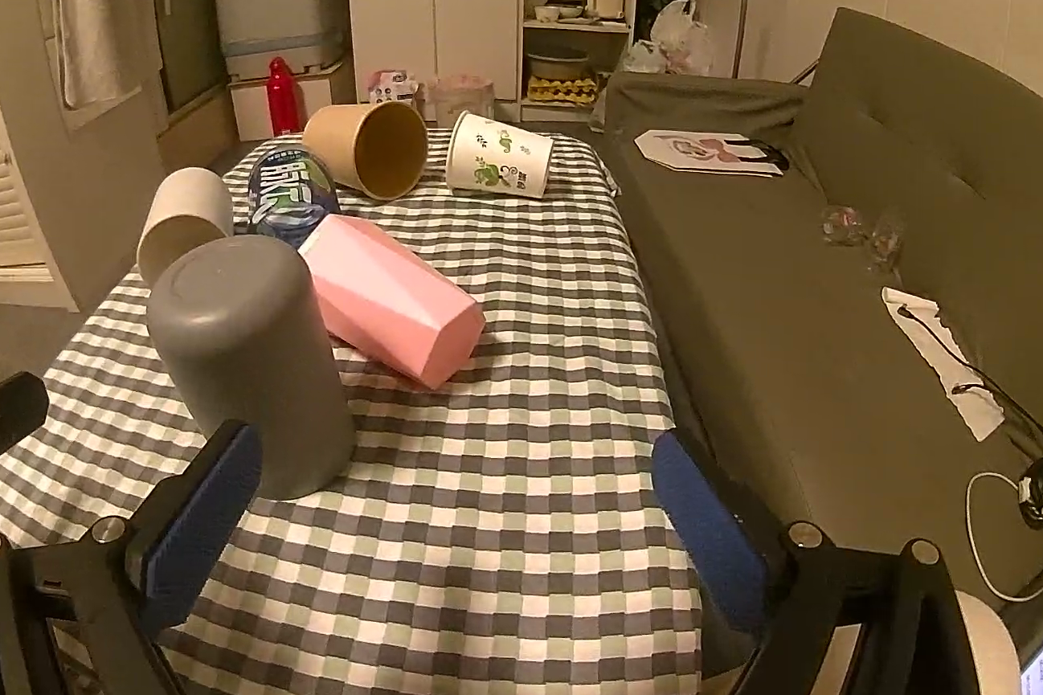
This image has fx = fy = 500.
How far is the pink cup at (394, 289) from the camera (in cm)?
25.9
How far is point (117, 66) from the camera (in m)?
1.073
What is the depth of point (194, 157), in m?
1.728
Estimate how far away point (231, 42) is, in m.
1.771
